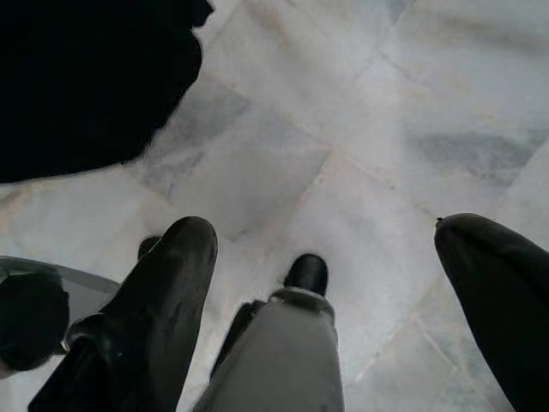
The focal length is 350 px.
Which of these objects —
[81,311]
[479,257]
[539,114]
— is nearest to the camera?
[479,257]

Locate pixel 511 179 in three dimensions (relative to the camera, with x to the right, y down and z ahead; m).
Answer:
(0.399, -0.040, 0.574)

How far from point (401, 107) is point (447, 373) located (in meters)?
0.45

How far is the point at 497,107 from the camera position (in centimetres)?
58.7

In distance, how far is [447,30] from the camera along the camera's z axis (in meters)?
0.60

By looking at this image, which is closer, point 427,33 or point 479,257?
point 479,257

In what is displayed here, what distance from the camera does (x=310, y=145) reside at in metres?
0.62

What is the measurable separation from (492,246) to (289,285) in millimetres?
517

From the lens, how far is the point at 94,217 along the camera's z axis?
654 millimetres

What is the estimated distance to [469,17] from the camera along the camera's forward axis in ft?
1.96

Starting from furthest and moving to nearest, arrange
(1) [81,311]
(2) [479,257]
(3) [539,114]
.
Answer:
(3) [539,114]
(1) [81,311]
(2) [479,257]

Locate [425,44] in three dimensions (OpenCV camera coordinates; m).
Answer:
(0.268, -0.281, 0.605)

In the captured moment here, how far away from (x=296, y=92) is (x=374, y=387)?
53.0 cm

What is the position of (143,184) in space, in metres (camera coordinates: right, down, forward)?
(-0.248, -0.035, 0.653)

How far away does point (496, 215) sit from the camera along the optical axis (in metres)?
0.57

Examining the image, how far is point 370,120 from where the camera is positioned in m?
0.61

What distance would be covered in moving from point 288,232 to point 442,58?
1.335ft

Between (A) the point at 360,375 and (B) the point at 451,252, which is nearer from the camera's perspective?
(B) the point at 451,252

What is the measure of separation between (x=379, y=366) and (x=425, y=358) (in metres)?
0.08

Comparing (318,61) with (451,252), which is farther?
(318,61)

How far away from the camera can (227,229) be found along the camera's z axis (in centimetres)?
62.3

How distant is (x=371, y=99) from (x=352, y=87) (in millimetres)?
40

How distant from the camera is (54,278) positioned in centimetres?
34.4
